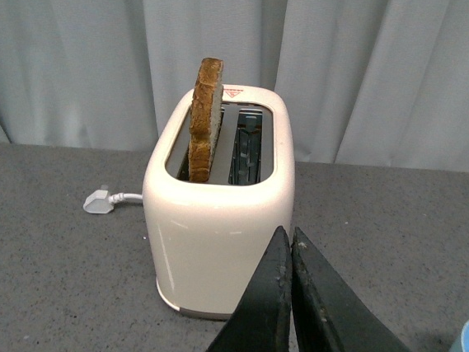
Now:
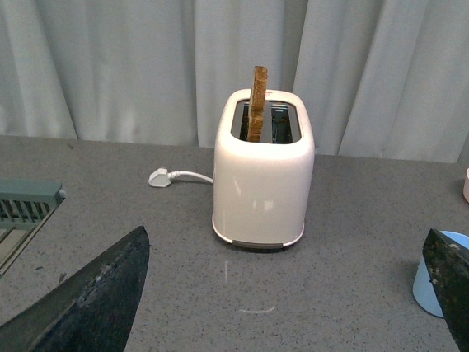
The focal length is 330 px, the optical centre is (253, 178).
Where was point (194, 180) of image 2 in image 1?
hidden
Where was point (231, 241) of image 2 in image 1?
[178, 308]
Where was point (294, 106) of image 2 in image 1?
[271, 112]
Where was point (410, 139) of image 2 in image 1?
[427, 145]
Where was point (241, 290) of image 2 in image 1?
out of view
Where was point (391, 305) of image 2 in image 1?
out of view
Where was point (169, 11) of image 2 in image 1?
out of view
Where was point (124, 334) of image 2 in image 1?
on the gripper
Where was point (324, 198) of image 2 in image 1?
[314, 228]
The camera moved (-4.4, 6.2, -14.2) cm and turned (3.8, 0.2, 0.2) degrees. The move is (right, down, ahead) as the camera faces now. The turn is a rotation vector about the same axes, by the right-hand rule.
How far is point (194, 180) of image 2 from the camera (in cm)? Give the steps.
In image 1: hidden, so can't triangulate
Depth by eye ≈ 60.4 cm
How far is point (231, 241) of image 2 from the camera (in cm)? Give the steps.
In image 1: (178, 308)
Lens distortion: small
Corrected for the turn = (178, 308) rotated by (-3.8, -0.2, -0.2) degrees = (175, 334)
Parallax in y = 334 - 241 = 93 px
Pixels from centre = 334 - 178 = 156 px
Depth = (focal length · move down - pixels from centre · move ahead) / parallax = (330 · 6.2 - 156 · (-14.2)) / 93 = (2046 - (-2215.2)) / 93 = 4261.2 / 93 = 45.8 cm
